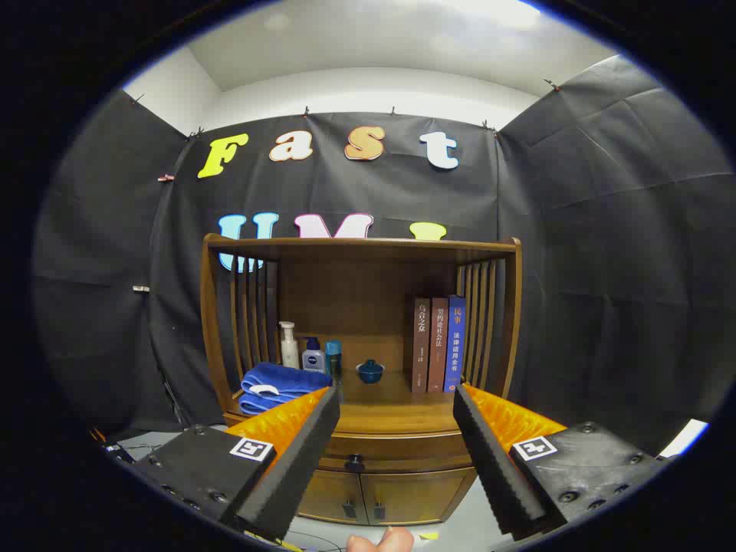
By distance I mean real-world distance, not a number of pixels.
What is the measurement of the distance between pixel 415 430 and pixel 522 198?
1.129 metres

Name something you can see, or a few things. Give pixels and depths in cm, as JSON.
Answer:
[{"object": "countertop", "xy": [385, 418], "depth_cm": 42.1}, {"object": "cabinet", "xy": [362, 337], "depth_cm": 70.4}, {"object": "drawer", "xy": [392, 452], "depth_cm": 35.7}]

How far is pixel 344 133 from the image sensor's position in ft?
3.684

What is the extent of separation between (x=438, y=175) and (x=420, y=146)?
0.736ft

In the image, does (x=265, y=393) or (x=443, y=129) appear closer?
(x=265, y=393)

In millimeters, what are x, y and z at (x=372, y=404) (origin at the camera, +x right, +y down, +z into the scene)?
(1, 321, 485)

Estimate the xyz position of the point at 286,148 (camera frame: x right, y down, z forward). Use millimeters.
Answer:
(-454, -772, 1123)

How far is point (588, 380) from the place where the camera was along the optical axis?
1.658 feet

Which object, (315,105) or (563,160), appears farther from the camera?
(315,105)

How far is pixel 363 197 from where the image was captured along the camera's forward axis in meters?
1.072

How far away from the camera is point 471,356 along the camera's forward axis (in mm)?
529

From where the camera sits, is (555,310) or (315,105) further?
(315,105)

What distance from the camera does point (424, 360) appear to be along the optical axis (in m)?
0.533

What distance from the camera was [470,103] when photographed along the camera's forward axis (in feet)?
3.790

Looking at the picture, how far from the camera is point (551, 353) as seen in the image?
0.714 meters

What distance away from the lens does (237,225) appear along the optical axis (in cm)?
106.3

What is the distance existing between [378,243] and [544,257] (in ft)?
2.699
